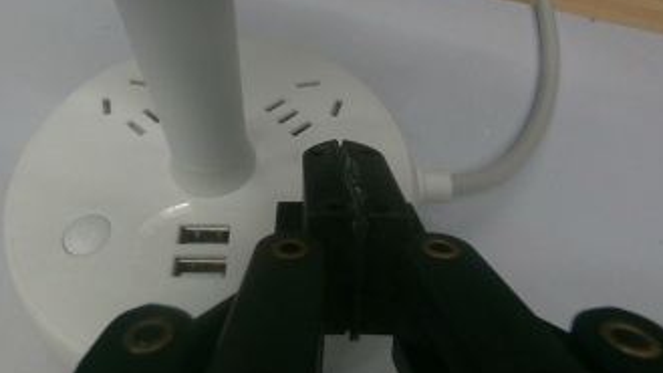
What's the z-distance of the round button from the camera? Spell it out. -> eleven centimetres
